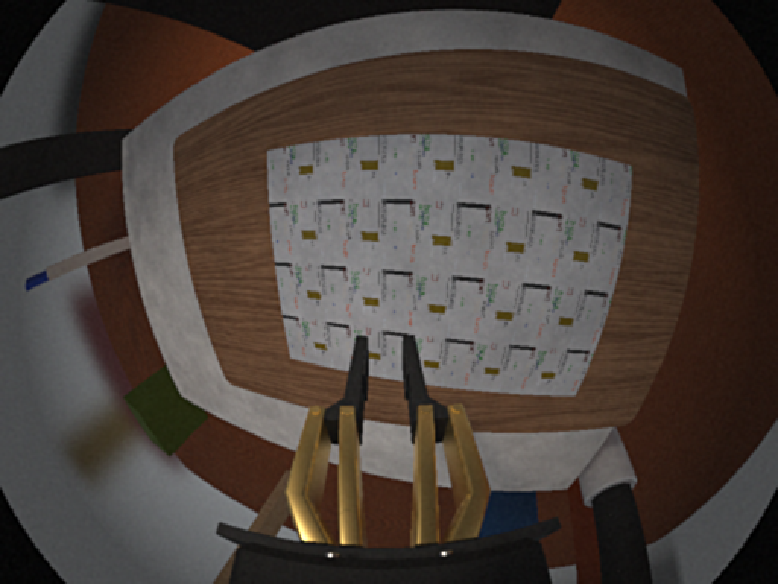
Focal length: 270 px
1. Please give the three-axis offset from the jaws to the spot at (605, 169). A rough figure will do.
159 mm right, 130 mm up, 21 mm forward
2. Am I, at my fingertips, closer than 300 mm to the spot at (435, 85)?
Yes
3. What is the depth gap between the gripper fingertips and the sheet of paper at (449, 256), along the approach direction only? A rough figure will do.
44 mm
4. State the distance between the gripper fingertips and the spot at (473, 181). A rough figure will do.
129 mm
